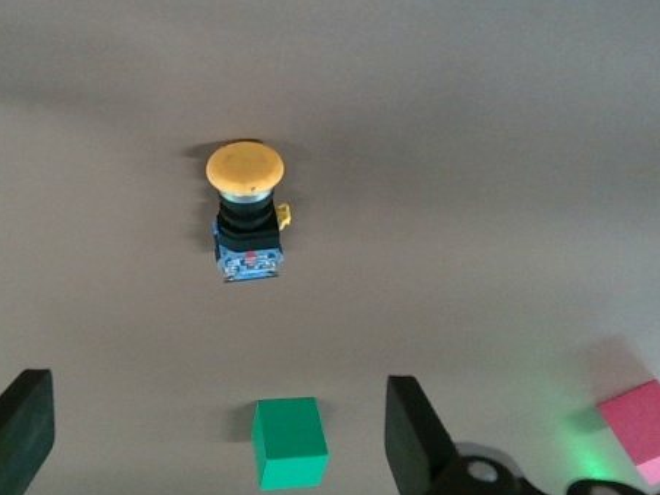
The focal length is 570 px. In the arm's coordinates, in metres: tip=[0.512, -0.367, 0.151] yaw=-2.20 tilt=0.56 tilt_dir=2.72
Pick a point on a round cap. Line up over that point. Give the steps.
Round cap: pixel (243, 167)
Where the gripper would land: (193, 132)
Offset right in the picture ≈ 0.023 m
Offset up in the picture ≈ -0.009 m
Picture right, in the arm's axes = (cos(yaw), sin(yaw)) = (cos(-2.20), sin(-2.20)) = (-0.589, -0.808)
Picture up, in the arm's axes = (-sin(yaw), cos(yaw)) = (0.808, -0.589)
Move = offset right * picture right + offset up * picture up = 0.023 * (-0.589, -0.808) + (-0.009) * (0.808, -0.589) = (-0.021, -0.013) m
New position = tip + move = (0.512, -0.367) + (-0.021, -0.013) = (0.491, -0.380) m
Distance to move = sqrt((-0.021)^2 + (-0.013)^2) = 0.025 m
Lined up before the move (within 0.02 m)? 0.025 >= 0.02, so no
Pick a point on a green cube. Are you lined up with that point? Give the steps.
Green cube: pixel (291, 451)
Where the gripper would land: (193, 132)
Offset right in the picture ≈ 0.049 m
Offset up in the picture ≈ -0.265 m
Picture right, in the arm's axes = (cos(yaw), sin(yaw)) = (cos(-2.20), sin(-2.20)) = (-0.589, -0.808)
Picture up, in the arm's axes = (-sin(yaw), cos(yaw)) = (0.808, -0.589)
Move = offset right * picture right + offset up * picture up = 0.049 * (-0.589, -0.808) + (-0.265) * (0.808, -0.589) = (-0.243, 0.116) m
New position = tip + move = (0.512, -0.367) + (-0.243, 0.116) = (0.269, -0.251) m
Distance to move = sqrt((-0.243)^2 + 0.116^2) = 0.269 m
Lined up (within 0.02 m)? 0.269 >= 0.02, so no
